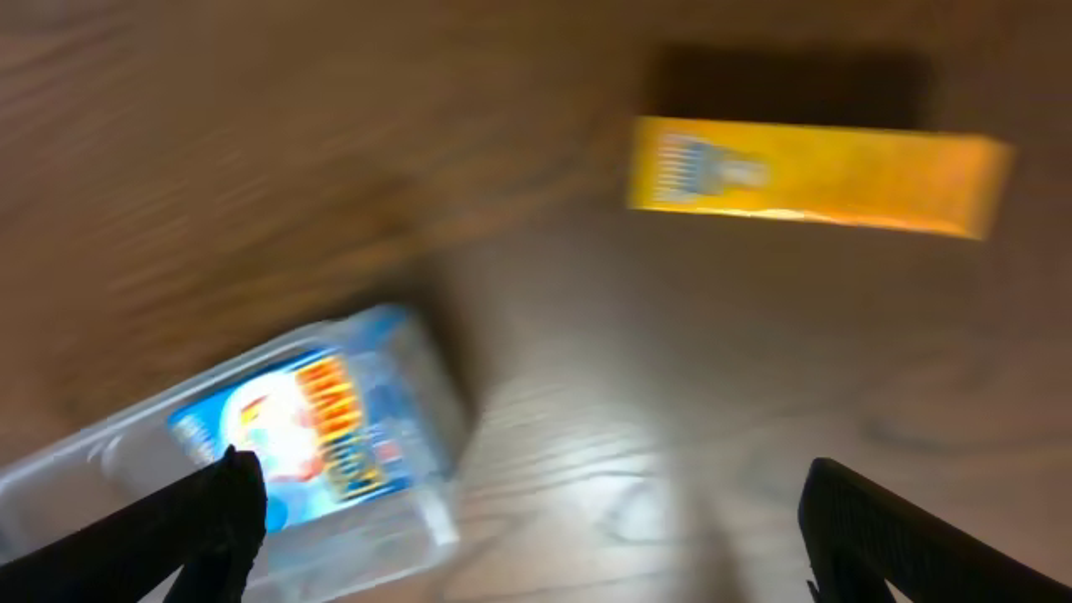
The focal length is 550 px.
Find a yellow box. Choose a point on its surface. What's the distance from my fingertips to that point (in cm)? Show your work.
Where the fingertips would meet: pixel (529, 498), depth ≈ 9.5 cm
Yellow box: pixel (910, 181), depth ≈ 22.4 cm
Ahead = object depth - fingertip depth = 22.4 - 9.5 = 12.9 cm
Right of the fingertips ≈ 15.8 cm
Down from the fingertips ≈ -8.4 cm
Distance = √(ahead² + right² + down²) = √(12.9² + 15.8² + (-8.4)²) = 22.1 cm
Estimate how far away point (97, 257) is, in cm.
36.9
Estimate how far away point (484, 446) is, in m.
0.355
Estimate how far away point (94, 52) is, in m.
0.331
